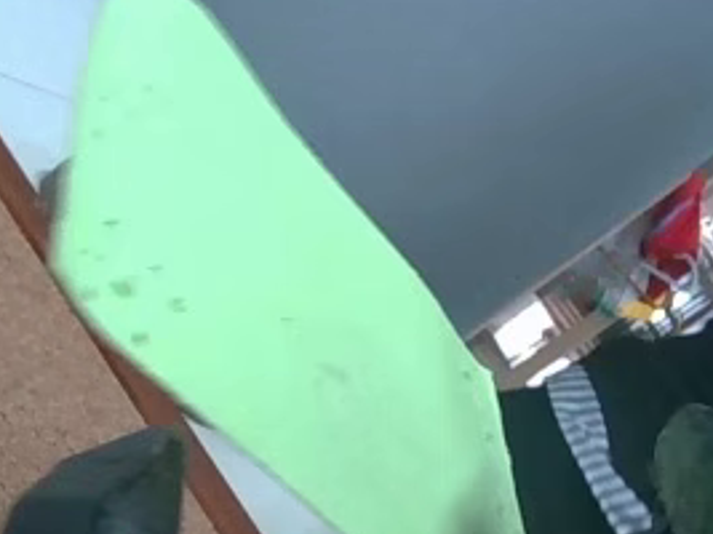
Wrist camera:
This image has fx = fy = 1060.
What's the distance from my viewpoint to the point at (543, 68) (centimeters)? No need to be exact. about 90 centimeters
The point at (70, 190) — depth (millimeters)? about 75 millimeters
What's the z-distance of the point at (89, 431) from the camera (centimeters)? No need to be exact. about 26 centimeters
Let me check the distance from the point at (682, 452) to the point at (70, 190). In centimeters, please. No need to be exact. about 6 centimeters
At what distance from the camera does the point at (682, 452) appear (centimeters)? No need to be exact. about 10 centimeters
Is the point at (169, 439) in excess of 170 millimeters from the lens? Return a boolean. false
